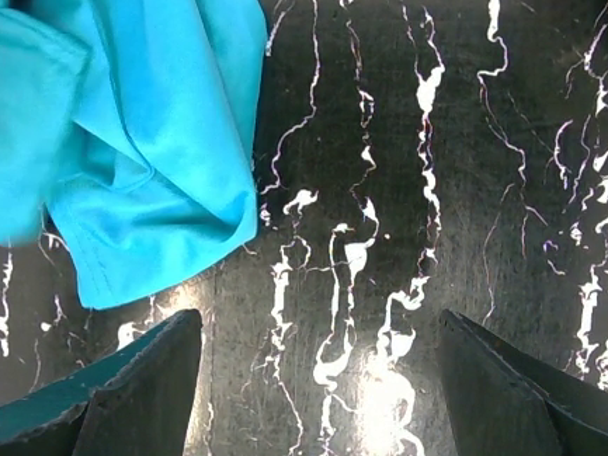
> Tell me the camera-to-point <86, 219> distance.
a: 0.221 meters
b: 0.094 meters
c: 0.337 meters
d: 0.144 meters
c: 0.337 meters
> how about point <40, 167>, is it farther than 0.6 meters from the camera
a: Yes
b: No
b: No
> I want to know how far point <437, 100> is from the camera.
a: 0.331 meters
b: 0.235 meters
a: 0.331 meters
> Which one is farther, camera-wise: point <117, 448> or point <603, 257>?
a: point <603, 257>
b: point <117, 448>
a: point <603, 257>
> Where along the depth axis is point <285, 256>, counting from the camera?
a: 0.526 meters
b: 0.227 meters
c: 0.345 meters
c: 0.345 meters
